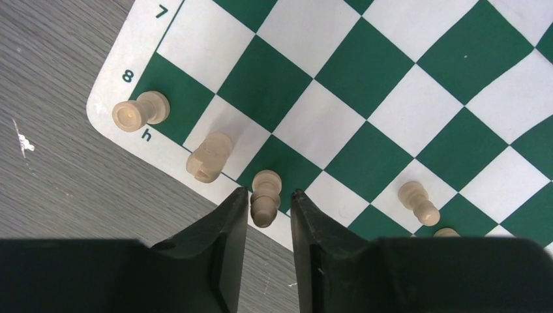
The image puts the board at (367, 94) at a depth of 14.9 centimetres.
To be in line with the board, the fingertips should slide 5.3 centimetres right.
